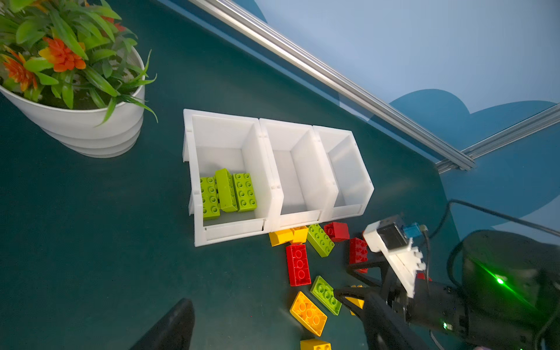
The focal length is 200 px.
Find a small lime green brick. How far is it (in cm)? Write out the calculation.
Location: (242, 179)
Edge pixels: (242, 173), (248, 211)
Apparent size = sqrt((248 - 242)**2 + (211 - 173)**2) = 38 px
Actual size ~ 6.3 cm
Depth = focal length * actual size / apparent size = 200 * 6.3 / 38 = 33.2 cm
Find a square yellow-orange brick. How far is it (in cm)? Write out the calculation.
Location: (283, 236)
Edge pixels: (270, 239), (293, 233)
Apparent size = sqrt((293 - 270)**2 + (239 - 233)**2) = 24 px
Actual size ~ 4.2 cm
Depth = focal length * actual size / apparent size = 200 * 4.2 / 24 = 35.0 cm
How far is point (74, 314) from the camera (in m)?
0.216
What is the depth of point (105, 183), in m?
0.272
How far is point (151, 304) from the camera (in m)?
0.249
